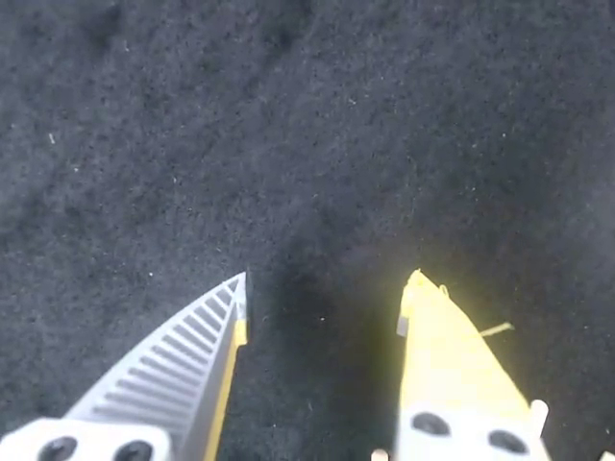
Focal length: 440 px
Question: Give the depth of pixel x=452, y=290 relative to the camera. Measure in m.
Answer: 0.147 meters.

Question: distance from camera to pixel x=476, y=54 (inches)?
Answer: 5.5 inches.

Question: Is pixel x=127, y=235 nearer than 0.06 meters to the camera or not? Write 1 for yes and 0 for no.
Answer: 0

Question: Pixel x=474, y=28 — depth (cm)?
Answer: 13.9 centimeters.

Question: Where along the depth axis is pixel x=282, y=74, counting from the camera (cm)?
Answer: 13.6 centimeters.

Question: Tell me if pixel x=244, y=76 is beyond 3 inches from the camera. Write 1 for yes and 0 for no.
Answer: 1

